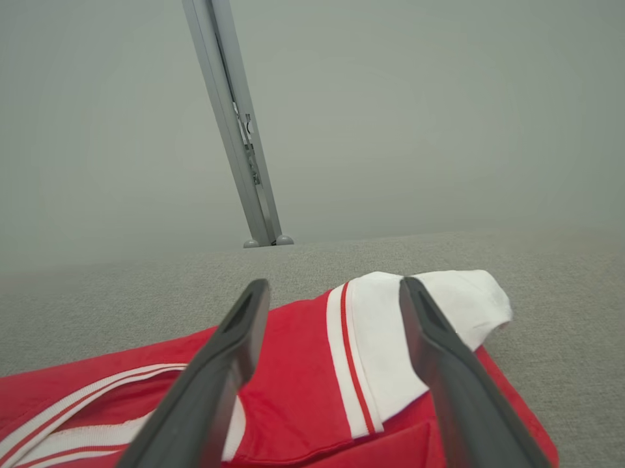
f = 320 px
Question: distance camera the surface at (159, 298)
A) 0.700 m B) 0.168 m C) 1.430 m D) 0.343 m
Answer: D)

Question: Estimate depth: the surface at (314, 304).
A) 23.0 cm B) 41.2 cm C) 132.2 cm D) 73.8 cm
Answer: A)

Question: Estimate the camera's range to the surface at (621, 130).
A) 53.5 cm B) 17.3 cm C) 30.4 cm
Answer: A)

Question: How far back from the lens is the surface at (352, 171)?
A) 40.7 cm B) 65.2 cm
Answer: B)

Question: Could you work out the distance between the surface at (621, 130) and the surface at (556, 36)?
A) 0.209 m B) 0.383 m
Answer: A)

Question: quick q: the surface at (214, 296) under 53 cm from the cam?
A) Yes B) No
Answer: A)

